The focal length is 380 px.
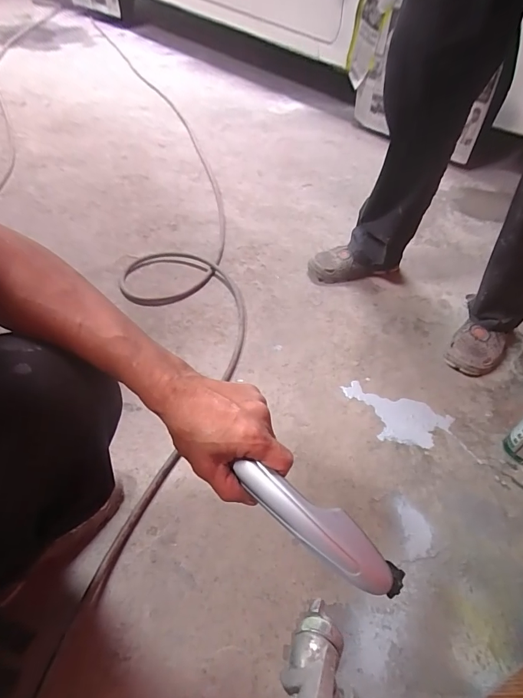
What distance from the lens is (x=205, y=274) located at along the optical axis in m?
1.11

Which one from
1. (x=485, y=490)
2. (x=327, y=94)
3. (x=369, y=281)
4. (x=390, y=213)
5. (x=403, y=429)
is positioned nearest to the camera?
(x=485, y=490)

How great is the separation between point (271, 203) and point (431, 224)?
55.3 cm

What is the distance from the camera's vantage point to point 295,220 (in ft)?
4.32

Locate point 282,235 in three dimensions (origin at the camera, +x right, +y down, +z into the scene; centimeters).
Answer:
(7.1, -32.9, 123.7)

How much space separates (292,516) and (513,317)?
79.3 centimetres

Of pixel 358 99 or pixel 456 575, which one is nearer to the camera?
pixel 456 575

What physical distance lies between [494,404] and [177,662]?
754 mm

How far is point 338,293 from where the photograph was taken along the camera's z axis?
1057mm

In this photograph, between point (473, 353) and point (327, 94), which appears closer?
point (473, 353)

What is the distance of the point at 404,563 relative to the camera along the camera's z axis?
0.54 m

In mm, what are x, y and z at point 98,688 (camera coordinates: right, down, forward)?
(-213, 442, 442)

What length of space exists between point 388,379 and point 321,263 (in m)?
0.41

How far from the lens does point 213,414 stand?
30.9 centimetres

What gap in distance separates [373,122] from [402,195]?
1.23 metres

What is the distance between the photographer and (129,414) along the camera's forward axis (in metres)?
0.76

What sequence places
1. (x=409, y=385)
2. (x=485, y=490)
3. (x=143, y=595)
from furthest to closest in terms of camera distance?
(x=409, y=385)
(x=485, y=490)
(x=143, y=595)

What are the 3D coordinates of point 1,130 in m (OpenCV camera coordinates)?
(-1.235, -1.008, 2.159)

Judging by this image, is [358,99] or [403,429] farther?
[358,99]

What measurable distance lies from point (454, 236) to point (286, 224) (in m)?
0.55

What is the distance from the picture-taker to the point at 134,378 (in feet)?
1.07

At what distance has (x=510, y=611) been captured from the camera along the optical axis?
484 mm

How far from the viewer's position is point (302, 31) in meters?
2.13
